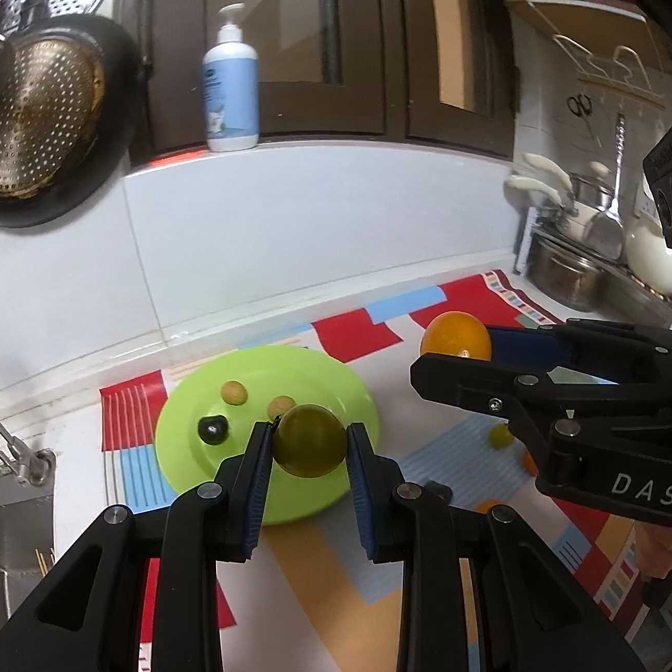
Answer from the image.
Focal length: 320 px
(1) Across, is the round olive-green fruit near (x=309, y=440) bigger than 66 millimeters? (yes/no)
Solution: no
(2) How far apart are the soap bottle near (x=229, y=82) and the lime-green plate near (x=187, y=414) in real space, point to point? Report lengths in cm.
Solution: 34.8 centimeters
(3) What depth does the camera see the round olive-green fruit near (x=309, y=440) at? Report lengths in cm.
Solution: 10.8 centimeters
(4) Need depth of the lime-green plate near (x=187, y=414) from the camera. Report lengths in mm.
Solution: 306 millimeters
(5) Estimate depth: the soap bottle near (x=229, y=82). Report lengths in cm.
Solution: 22.8 centimeters
